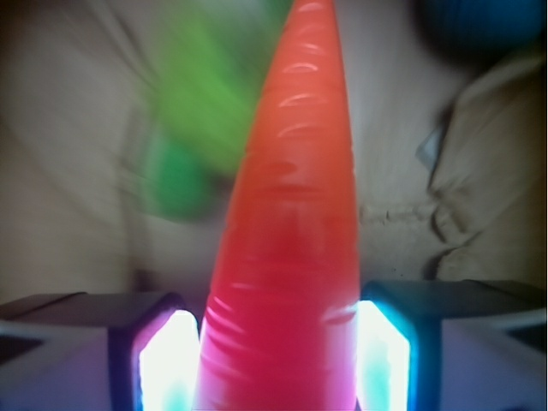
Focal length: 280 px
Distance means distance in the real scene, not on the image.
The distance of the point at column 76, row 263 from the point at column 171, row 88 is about 7.5 cm.
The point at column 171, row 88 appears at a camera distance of 9.7 cm.
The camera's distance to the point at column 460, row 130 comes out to 9.9 cm.
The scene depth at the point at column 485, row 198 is 10.2 cm.
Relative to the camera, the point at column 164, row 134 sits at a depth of 10.0 cm.
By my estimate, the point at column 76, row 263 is 10.6 cm from the camera.
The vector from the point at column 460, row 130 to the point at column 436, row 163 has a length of 1.5 cm.
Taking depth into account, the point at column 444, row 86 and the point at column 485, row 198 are 4.5 cm apart.
